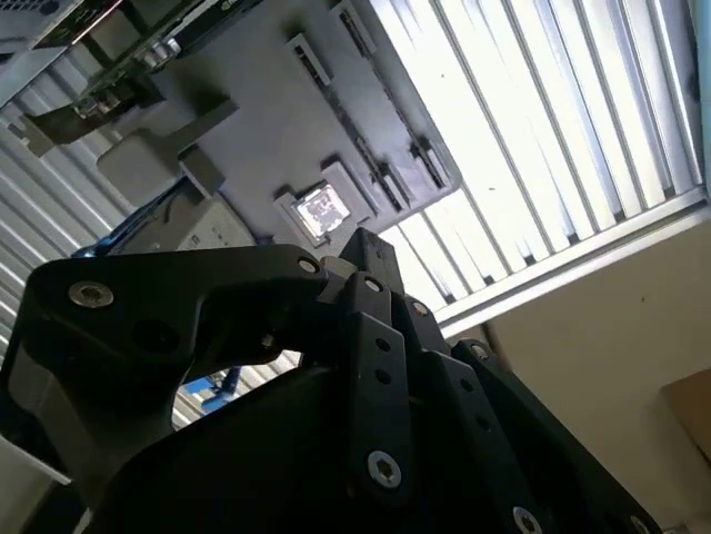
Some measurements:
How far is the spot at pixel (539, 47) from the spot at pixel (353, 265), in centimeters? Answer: 26.1 cm
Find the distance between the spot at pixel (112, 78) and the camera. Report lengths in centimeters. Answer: 25.1 cm
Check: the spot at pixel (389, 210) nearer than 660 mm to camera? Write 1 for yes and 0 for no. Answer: 1
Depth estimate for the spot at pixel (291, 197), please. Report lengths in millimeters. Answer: 349 mm
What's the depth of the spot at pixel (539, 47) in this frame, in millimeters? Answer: 304 mm
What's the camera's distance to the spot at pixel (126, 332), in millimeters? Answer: 68 mm
